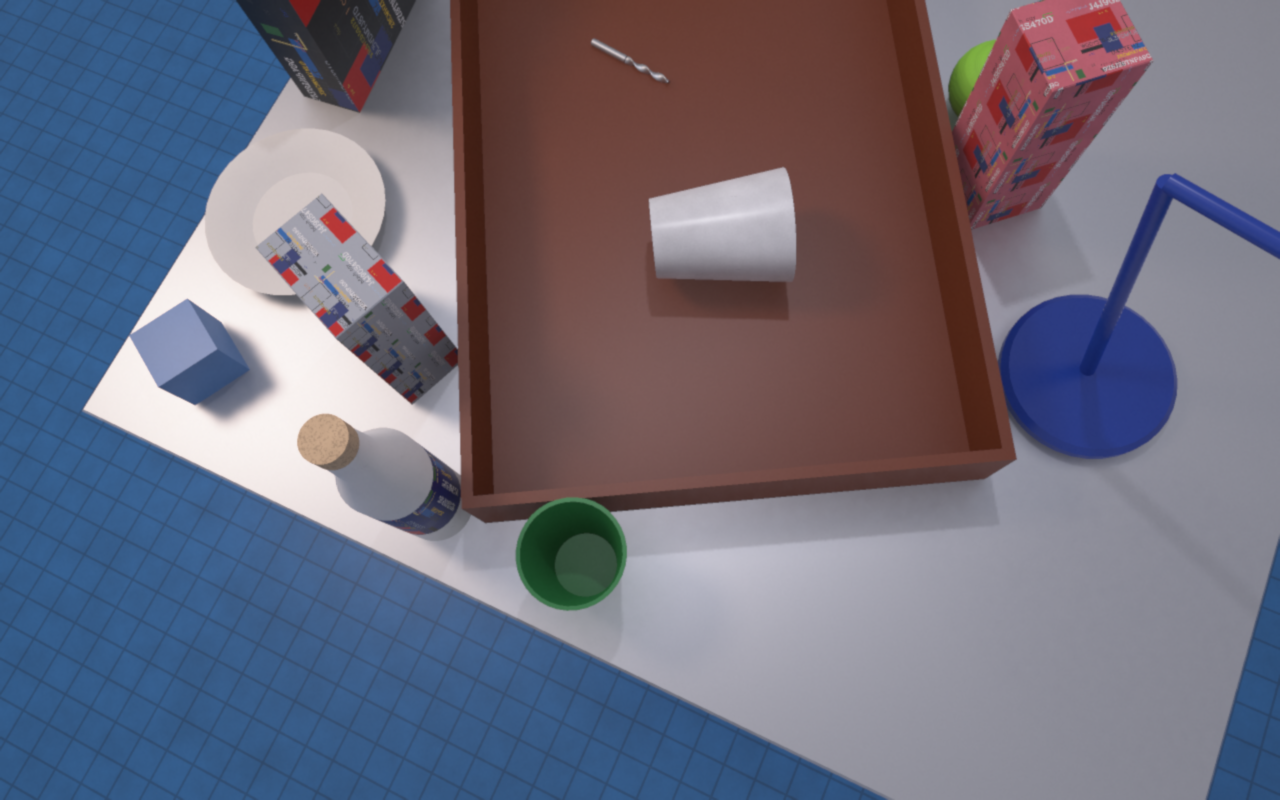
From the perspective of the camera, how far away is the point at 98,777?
147.5cm

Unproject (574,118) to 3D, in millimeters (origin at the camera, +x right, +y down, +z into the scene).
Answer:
(-60, -257, 819)

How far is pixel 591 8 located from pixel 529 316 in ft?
1.03

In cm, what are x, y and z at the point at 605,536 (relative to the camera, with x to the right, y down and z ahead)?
(-2.7, 10.6, 69.8)

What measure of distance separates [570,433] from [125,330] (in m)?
1.33

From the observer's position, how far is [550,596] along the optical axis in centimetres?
64.1

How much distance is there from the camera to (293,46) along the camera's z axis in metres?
0.76

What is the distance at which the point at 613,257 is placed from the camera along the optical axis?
77.9cm

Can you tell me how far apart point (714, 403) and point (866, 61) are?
1.155ft

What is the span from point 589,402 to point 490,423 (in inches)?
3.28

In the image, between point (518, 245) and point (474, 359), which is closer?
point (474, 359)

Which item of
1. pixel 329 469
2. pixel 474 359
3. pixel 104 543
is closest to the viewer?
pixel 329 469

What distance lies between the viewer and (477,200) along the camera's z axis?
772 millimetres

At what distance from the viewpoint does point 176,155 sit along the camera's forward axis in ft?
5.88

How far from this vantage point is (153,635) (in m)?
1.53

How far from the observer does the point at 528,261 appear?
783mm

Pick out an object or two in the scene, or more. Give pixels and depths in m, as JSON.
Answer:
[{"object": "cup", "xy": [727, 230], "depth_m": 0.690}, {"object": "bottle", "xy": [386, 476], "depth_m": 0.567}]

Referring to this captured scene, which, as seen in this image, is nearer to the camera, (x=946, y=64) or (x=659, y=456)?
(x=659, y=456)
